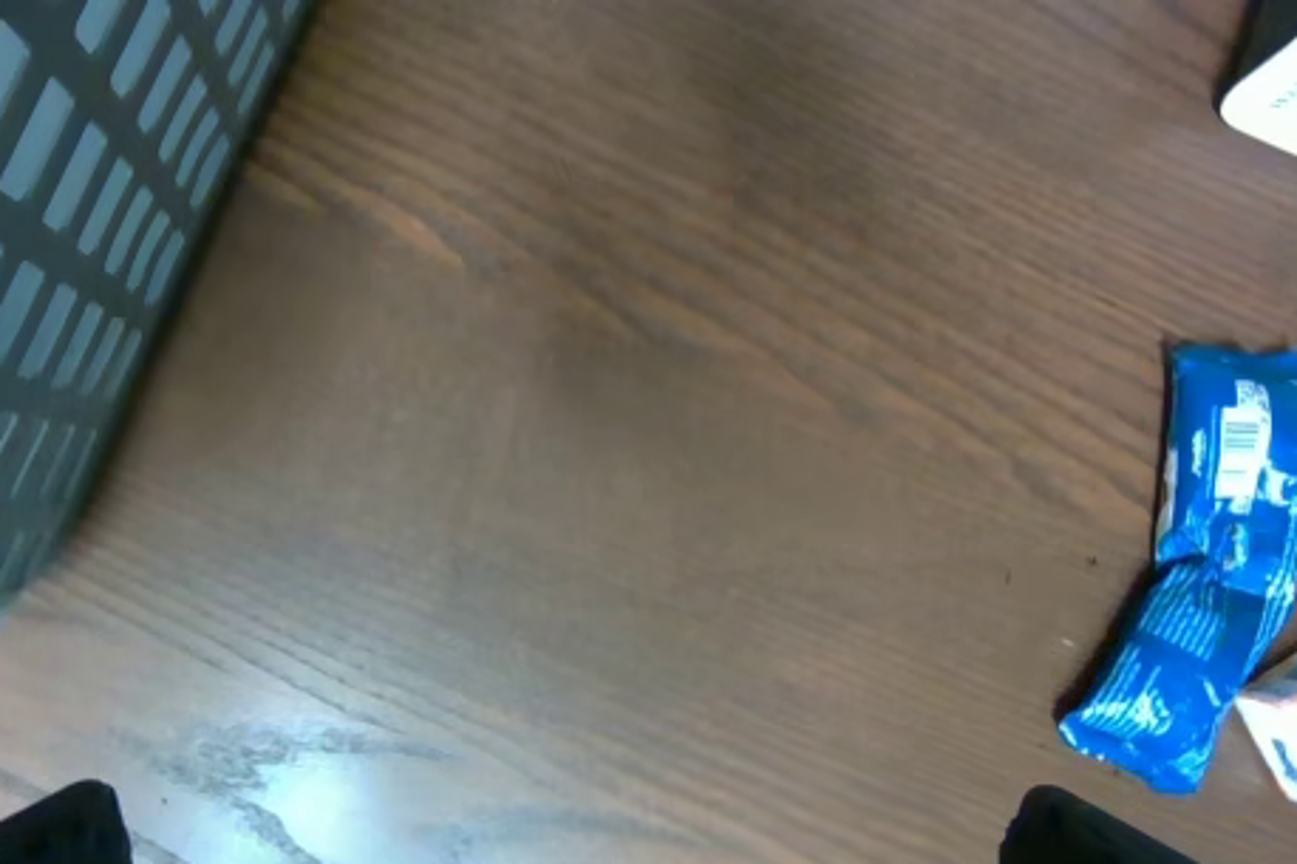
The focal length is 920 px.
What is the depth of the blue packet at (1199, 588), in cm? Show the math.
True size ≈ 18.7 cm
Opposite edges: (1142, 777), (1270, 354)
Size in pixels = √((1270 − 1142)² + (777 − 354)²) = 442 px
Distance from the camera = focal length × true size ÷ size in pixels = 920 × 18.7 ÷ 442 = 38.9 cm
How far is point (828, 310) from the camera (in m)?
0.380
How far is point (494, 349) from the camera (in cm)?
36.6
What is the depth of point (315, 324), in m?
0.360
